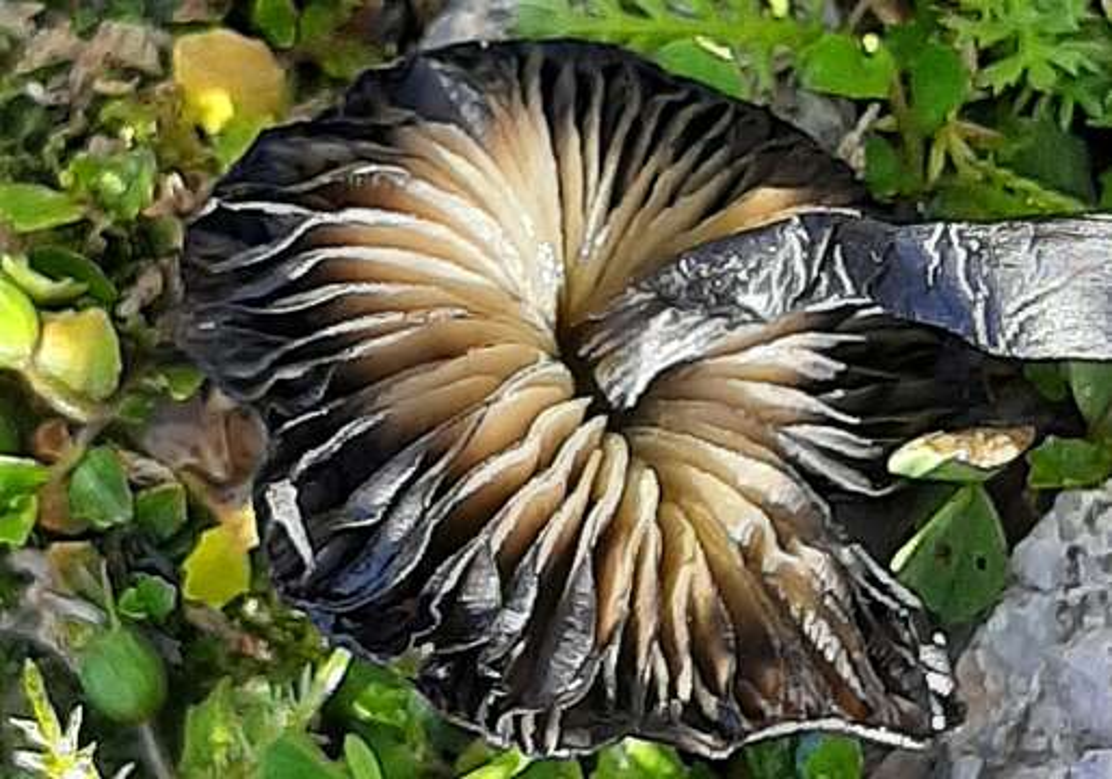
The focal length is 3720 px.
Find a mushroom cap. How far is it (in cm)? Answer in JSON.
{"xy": [570, 405], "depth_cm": 18.7}
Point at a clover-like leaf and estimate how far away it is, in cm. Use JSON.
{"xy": [957, 557], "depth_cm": 19.9}
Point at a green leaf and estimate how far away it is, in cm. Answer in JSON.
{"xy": [959, 455], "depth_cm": 19.5}
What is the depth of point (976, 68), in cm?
20.9
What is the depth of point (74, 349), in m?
0.200
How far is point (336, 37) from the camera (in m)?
0.214
